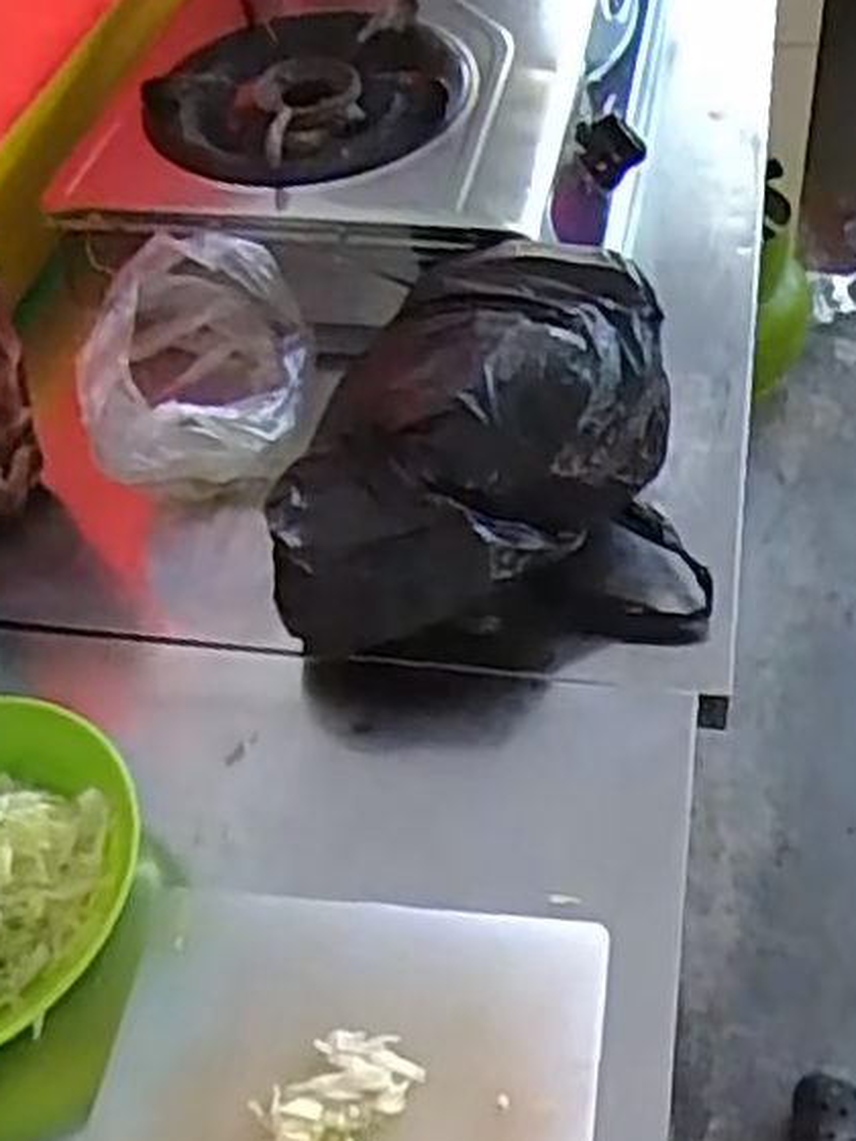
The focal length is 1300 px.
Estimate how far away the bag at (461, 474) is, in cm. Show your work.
Opposite edges: (273, 579), (713, 579)
True size ≈ 24.2 cm
Size in the image = 713 − 273 = 440 px
Depth = focal length × true size / size in the image = 1300 × 24.2 / 440 = 71.5 cm
